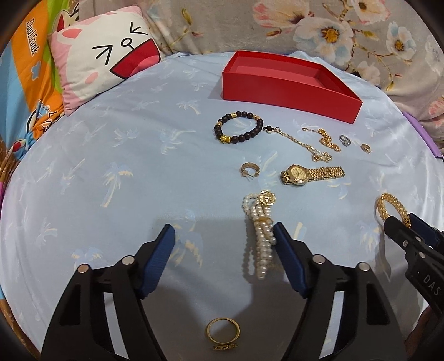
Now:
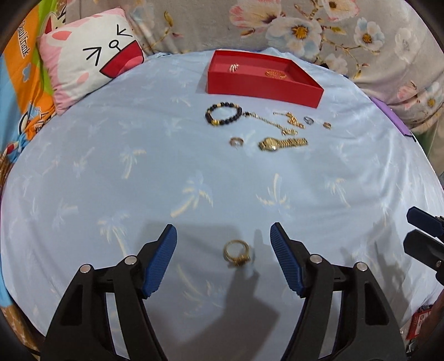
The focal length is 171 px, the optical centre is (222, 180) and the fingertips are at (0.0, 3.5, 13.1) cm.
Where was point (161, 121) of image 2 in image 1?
[159, 132]
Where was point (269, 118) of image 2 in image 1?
[296, 136]
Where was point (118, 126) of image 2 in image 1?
[113, 135]
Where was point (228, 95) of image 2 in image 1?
[248, 102]
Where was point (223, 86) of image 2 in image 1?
[241, 90]
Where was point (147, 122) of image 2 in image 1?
[143, 133]
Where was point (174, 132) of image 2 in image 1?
[171, 149]
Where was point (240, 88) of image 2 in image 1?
[262, 94]
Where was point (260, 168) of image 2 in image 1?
[280, 212]
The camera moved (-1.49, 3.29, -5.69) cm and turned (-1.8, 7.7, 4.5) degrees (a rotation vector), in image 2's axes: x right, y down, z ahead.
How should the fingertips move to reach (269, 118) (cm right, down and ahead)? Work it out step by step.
Match in image 1: (296, 136)
Lens distortion: small
With the camera's turn undone = (296, 136) rotated by (1.8, -7.7, -4.5) degrees = (267, 128)
Parallax in y = 128 - 118 = 10 px
Pixels from centre = 128 - 180 = -52 px
Depth = (focal length * move down - pixels from centre * move ahead) / parallax = (171 * 3.29 - (-52) * (-5.69)) / 10 = (562.59 - 295.88) / 10 = 266.71 / 10 = 26.7 cm
Right of the camera ≈ 7.9 cm
Down from the camera ≈ -10.3 cm
Offset = (right, down, depth) - fingertips = (7.9, -10.3, 26.7) - (0.0, 3.5, 13.1) = (7.9, -13.8, 13.6) cm
Would closing now pinch that exact spot? no
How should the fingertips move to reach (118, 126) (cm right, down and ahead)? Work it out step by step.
Match in image 1: (113, 135)
Lens distortion: noticeable, but triangulation still works here
With the camera's turn undone = (113, 135) rotated by (1.8, -7.7, -4.5) degrees = (72, 135)
Parallax in x = 72 - 118 = -46 px
Pixels from centre = 72 - 222 = -150 px
Depth = (focal length * move right - pixels from centre * move ahead) / parallax = (171 * (-1.49) - (-150) * (-5.69)) / (-46) = (-254.79 - 853.5) / (-46) = -1108.29 / (-46) = 24.1 cm
Right of the camera ≈ -17.7 cm
Down from the camera ≈ -9.2 cm
Offset = (right, down, depth) - fingertips = (-17.7, -9.2, 24.1) - (0.0, 3.5, 13.1) = (-17.7, -12.7, 11.0) cm
Would closing now pinch that exact spot? no
